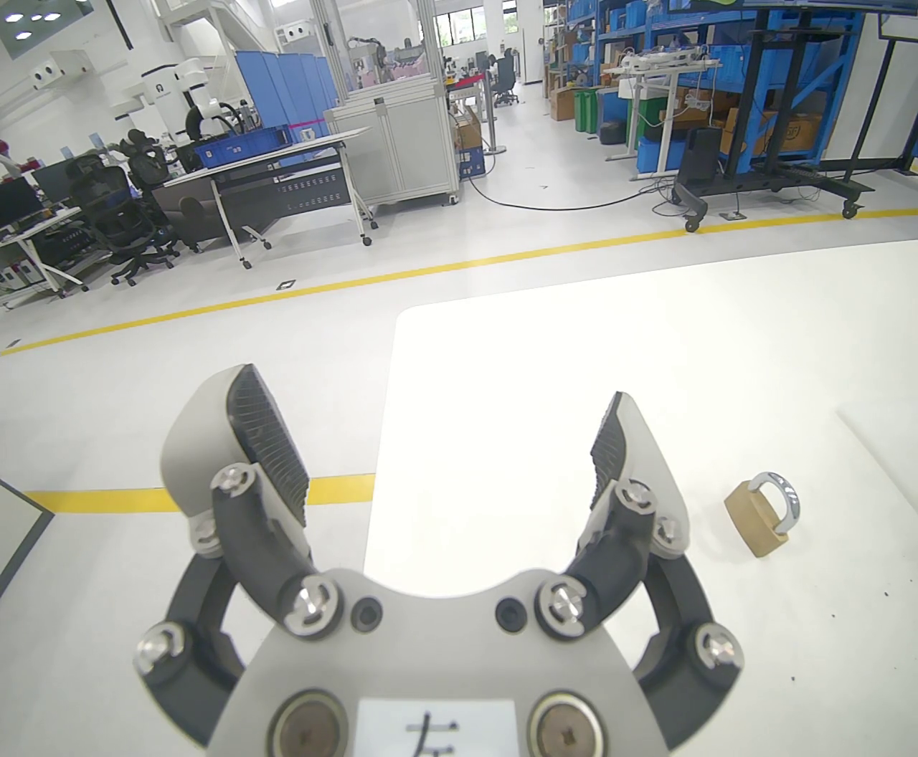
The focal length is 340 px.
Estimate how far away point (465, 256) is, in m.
2.331
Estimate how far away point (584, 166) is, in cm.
327.6
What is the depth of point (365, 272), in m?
2.416
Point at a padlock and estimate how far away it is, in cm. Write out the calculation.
Location: (760, 516)
Opposite edges: (747, 480), (785, 541)
Apparent span = √((785 - 747)² + (541 - 480)²) = 72 px
Physical span ≈ 4.4 cm
Depth = focal length × physical span / apparent span = 340 × 4.4 / 72 = 20.8 cm
